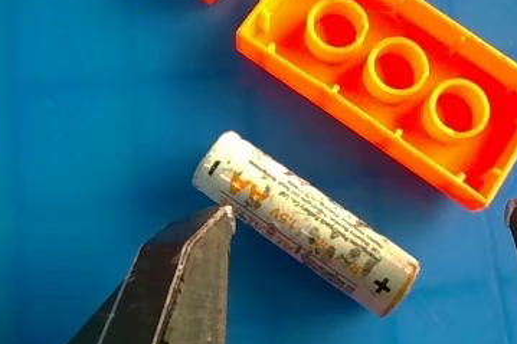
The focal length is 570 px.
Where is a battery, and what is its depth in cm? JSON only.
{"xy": [317, 232], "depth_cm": 11.3}
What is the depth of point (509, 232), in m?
0.129
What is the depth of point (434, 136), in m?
0.121
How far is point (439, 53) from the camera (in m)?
0.129
